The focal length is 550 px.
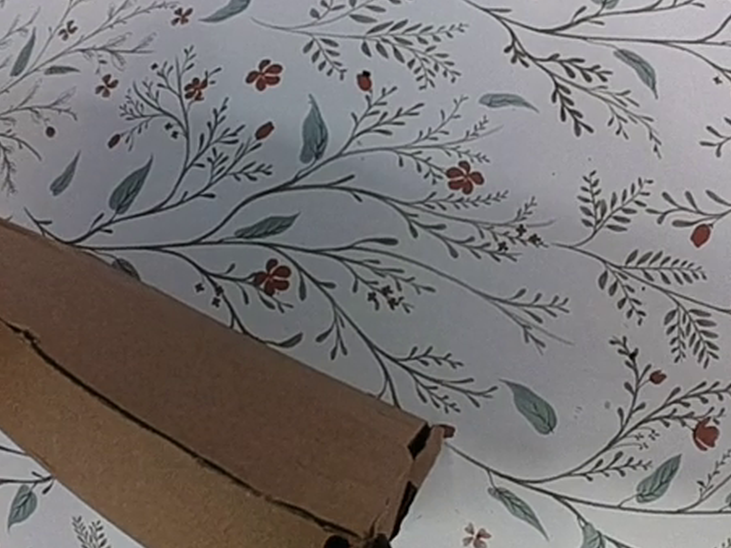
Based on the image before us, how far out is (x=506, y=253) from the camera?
0.693ft

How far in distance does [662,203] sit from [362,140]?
12.8 centimetres

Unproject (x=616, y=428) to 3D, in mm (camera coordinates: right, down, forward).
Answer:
(97, 59, 192)

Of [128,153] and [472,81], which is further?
[128,153]

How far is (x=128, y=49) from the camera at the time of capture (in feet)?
0.864

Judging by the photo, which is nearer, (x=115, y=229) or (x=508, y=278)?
(x=508, y=278)

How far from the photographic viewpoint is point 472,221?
0.216 metres

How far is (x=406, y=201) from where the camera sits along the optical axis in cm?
22.2

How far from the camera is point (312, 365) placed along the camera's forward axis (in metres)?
0.216

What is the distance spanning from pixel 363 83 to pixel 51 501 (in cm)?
25.2

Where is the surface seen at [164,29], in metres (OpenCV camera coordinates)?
(-0.106, -0.130, 0.261)

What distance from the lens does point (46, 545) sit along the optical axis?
0.226 m

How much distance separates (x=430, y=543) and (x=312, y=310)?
4.13 inches

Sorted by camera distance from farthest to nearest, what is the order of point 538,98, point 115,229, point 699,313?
point 115,229
point 538,98
point 699,313

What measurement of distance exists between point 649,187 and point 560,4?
0.094m

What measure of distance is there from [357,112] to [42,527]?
255mm

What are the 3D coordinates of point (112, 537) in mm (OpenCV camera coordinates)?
(-118, 124, 220)

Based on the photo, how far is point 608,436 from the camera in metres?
0.192

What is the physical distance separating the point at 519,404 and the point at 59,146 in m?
0.260

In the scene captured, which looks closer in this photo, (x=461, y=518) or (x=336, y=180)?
(x=461, y=518)

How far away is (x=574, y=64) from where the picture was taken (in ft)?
0.716

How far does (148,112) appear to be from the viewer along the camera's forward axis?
9.95 inches

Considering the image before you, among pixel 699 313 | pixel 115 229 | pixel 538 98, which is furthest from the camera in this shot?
pixel 115 229
